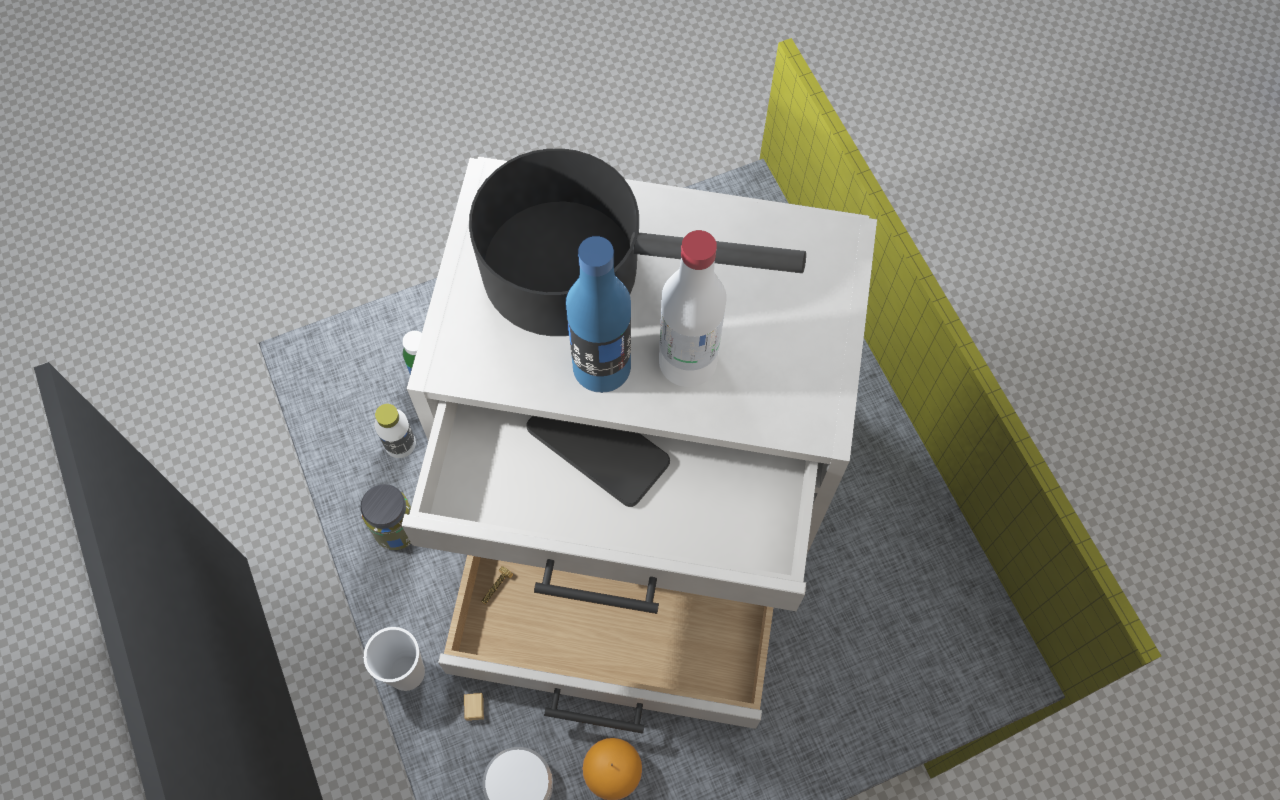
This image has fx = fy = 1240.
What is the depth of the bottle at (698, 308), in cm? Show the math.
True size ≈ 5.8 cm
Edge pixels: (661, 306), (724, 310)
Size in pixels = √((724 − 661)² + (310 − 306)²) = 63 px
Depth = focal length × true size ÷ size in pixels = 1240 × 5.8 ÷ 63 = 114.2 cm
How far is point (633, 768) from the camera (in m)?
1.500
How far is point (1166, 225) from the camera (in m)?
2.819
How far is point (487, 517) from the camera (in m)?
1.294
